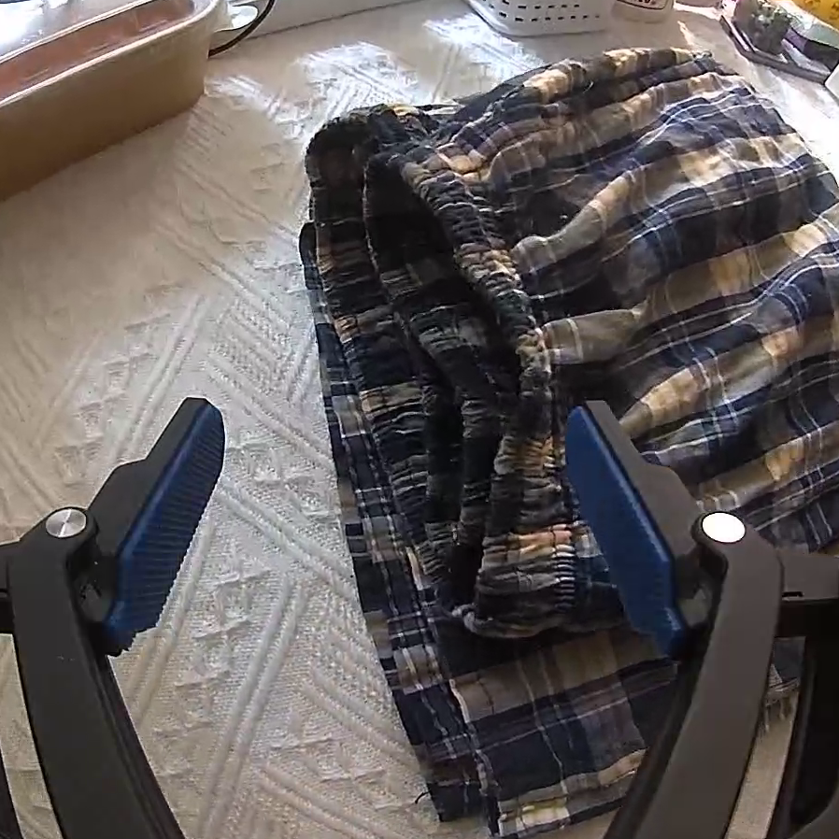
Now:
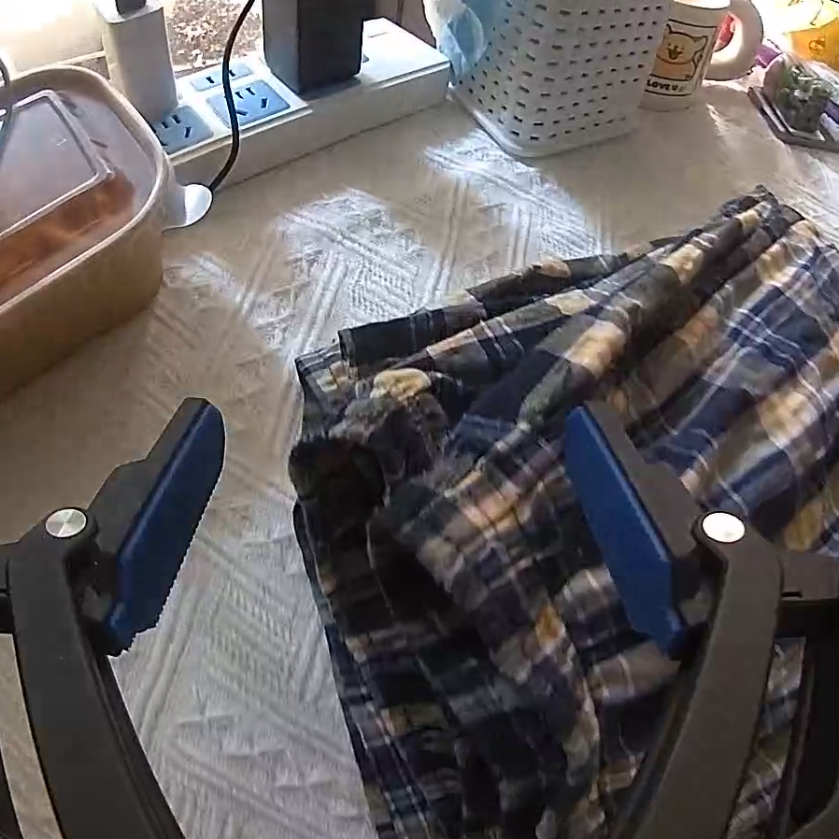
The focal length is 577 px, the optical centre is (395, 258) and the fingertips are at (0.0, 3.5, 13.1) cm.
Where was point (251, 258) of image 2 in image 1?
[278, 81]
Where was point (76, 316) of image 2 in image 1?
[134, 94]
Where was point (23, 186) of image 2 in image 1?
out of view
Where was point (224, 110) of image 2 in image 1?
out of view
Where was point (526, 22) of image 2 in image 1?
out of view
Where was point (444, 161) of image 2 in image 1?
[441, 31]
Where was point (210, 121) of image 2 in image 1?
out of view
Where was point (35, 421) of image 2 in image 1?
[85, 185]
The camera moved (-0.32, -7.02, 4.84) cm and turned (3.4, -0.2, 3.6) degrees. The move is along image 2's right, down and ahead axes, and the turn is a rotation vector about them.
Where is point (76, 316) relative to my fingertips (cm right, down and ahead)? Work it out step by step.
In image 1: (134, 94)
Lens distortion: too large to triangulate
Depth by eye ≈ 18.0 cm
Right of the camera ≈ -11.3 cm
Down from the camera ≈ 2.0 cm
Offset = (right, down, depth) - fingertips = (-11.3, 2.0, 18.0) - (0.0, 3.5, 13.1) = (-11.3, -1.5, 4.9) cm
Would closing now pinch that exact spot? no
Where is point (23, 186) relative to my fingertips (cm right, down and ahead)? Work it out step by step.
In image 1: out of view, so can't triangulate
Depth by eye ≈ 17.2 cm
Right of the camera ≈ -13.2 cm
Down from the camera ≈ -2.6 cm
Offset = (right, down, depth) - fingertips = (-13.2, -2.6, 17.2) - (0.0, 3.5, 13.1) = (-13.2, -6.1, 4.1) cm
Would closing now pinch that exact spot? no
